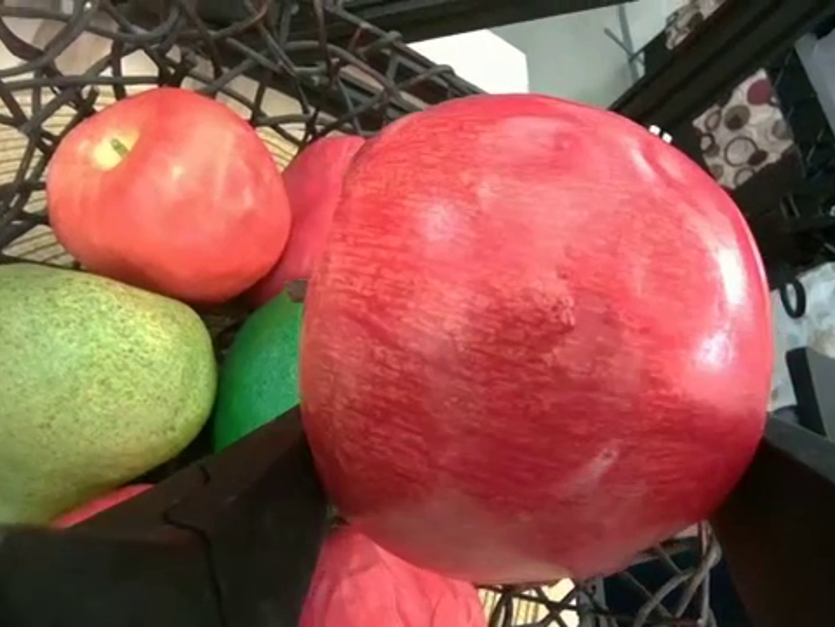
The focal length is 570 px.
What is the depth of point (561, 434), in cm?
7.1
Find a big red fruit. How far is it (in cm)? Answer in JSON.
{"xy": [538, 347], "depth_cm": 7.0}
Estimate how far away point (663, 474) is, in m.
0.073
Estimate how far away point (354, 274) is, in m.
0.077
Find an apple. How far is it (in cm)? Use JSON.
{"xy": [169, 216], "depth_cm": 17.0}
